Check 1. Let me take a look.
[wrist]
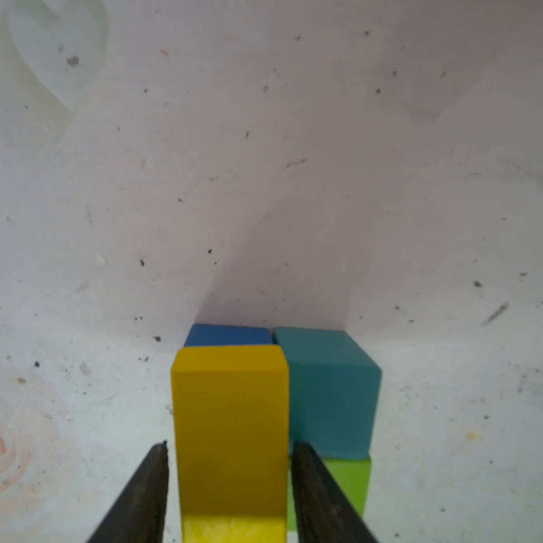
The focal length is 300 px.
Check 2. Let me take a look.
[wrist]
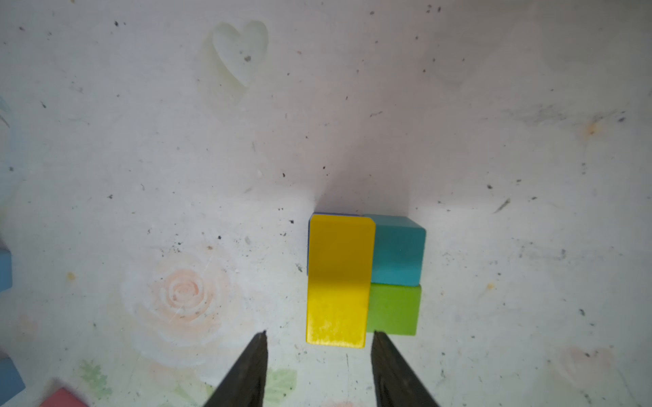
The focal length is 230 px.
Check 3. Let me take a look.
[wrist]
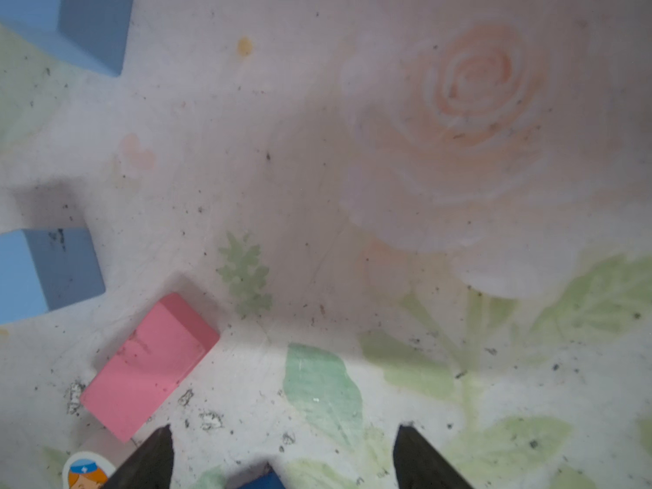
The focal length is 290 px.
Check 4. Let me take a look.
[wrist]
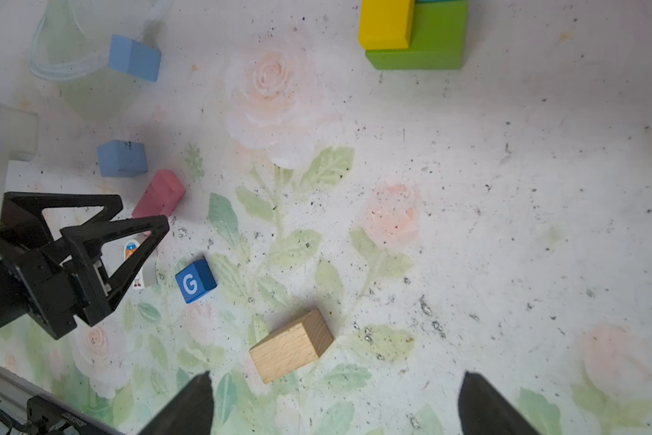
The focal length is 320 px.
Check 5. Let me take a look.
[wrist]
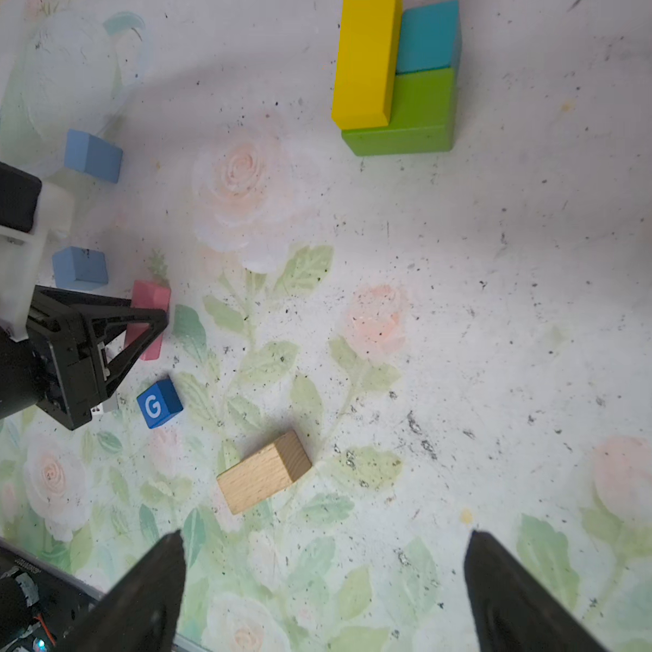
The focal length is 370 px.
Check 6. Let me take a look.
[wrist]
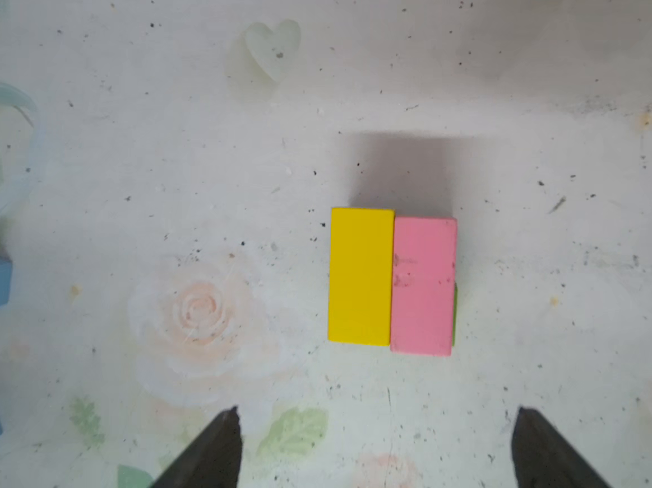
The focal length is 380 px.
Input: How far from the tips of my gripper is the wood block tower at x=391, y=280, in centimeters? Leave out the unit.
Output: 8.1
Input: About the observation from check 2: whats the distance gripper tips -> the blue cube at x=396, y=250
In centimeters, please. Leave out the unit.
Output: 5.8
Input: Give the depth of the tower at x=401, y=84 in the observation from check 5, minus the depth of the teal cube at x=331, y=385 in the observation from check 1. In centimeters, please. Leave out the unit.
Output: 10.7
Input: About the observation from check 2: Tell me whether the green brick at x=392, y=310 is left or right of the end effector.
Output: right
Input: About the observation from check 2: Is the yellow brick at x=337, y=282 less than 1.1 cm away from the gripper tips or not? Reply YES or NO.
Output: NO
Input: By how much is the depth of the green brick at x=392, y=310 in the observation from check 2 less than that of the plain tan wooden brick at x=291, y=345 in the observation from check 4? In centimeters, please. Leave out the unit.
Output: 12.4
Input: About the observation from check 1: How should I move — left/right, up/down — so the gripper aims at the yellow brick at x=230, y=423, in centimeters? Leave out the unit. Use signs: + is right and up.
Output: (0.1, 2.2)
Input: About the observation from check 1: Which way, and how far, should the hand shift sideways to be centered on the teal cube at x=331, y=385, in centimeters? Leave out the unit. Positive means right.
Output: 3.1
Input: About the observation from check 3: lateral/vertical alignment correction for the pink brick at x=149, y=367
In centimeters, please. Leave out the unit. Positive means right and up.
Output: (-5.5, 0.0)
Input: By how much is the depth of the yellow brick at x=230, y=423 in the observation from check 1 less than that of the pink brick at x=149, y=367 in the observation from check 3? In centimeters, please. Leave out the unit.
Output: 4.4
